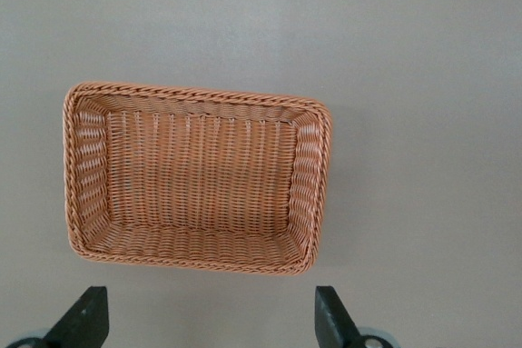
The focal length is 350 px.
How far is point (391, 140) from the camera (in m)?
0.510
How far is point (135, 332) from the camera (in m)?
0.568
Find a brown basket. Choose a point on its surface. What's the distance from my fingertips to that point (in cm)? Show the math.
Where the fingertips would meet: pixel (212, 294), depth ≈ 16.4 cm
Brown basket: pixel (188, 177), depth ≈ 51.6 cm
Forward = object depth − fingertip depth = 51.6 − 16.4 = 35.2 cm
Right of the fingertips ≈ -5.7 cm
Down from the fingertips ≈ -3.8 cm
Distance = √(forward² + right² + down²) = √(35.2² + (-5.7)² + (-3.8)²) = 35.9 cm
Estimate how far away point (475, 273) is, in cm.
55.0
